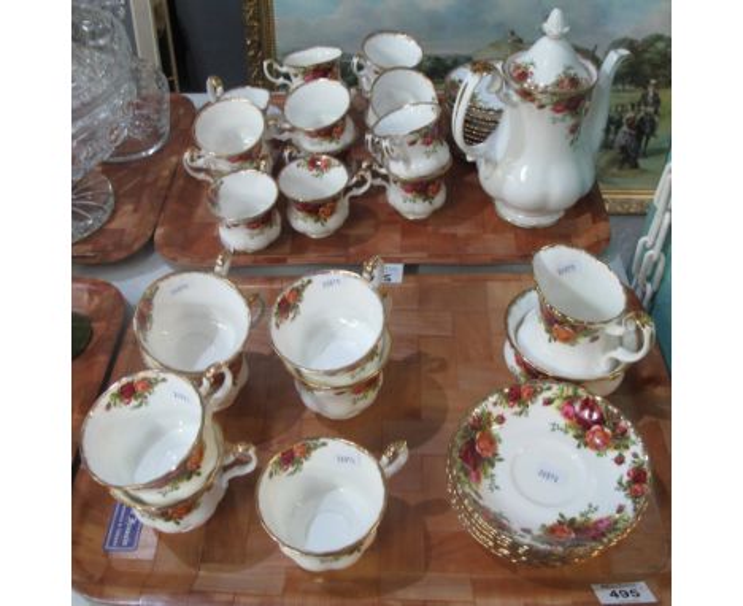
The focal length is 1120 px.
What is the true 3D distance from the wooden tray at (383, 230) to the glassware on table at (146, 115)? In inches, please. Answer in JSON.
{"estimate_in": 13.0}
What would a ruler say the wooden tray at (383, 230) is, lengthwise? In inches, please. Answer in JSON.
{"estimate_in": 18.2}
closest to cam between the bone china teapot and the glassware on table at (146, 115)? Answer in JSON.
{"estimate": "bone china teapot"}
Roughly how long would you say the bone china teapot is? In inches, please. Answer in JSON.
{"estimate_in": 8.2}
